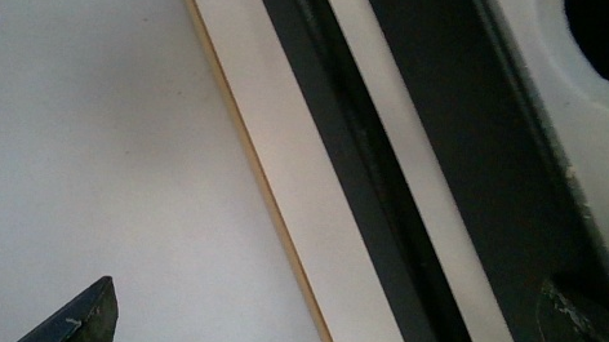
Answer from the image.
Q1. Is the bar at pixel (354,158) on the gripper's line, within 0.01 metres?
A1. nope

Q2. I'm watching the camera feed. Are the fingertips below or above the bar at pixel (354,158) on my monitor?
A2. below

